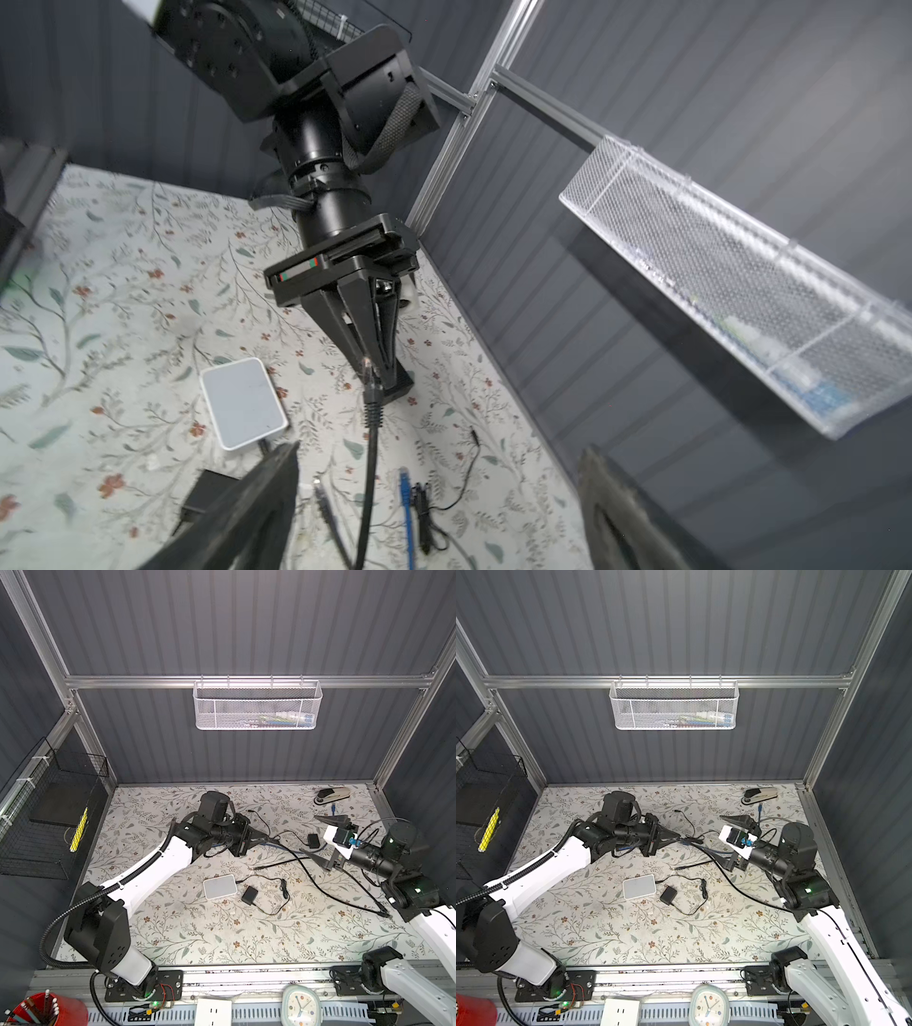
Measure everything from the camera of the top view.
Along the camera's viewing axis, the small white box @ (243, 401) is 385 mm out.
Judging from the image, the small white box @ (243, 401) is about 104 mm long.
